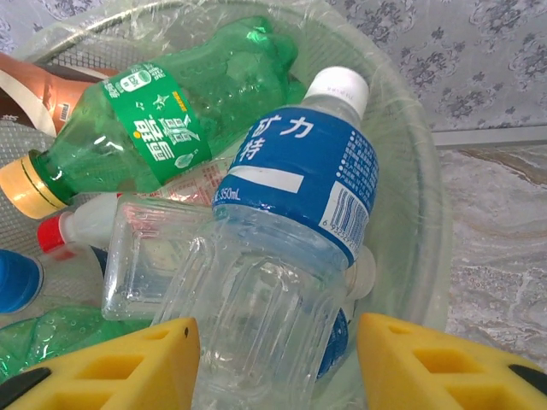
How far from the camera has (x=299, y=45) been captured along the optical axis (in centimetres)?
18.9

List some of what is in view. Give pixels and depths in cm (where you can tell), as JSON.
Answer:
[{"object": "ribbed clear bottle", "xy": [282, 256]}, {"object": "filmy-lined round bin", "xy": [417, 201], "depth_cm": 12.3}]

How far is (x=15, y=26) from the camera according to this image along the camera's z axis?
1.141 feet

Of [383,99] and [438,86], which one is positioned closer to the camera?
[383,99]

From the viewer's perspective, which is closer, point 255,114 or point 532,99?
point 255,114

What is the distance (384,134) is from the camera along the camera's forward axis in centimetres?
16.0

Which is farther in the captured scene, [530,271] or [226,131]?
[530,271]

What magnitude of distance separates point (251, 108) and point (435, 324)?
125 millimetres

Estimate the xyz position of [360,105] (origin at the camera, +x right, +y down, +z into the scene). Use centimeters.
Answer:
(4.0, -4.7, 15.5)

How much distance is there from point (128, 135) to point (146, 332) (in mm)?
101

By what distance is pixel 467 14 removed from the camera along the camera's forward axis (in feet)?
1.013

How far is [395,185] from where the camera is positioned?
14.5 cm

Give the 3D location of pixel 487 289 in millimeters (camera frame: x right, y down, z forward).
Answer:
(231, 92, 358)

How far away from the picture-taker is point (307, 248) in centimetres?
11.7

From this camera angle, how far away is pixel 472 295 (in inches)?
14.13

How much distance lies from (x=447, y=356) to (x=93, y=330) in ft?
0.505

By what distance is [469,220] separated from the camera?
0.392m

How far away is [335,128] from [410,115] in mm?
36
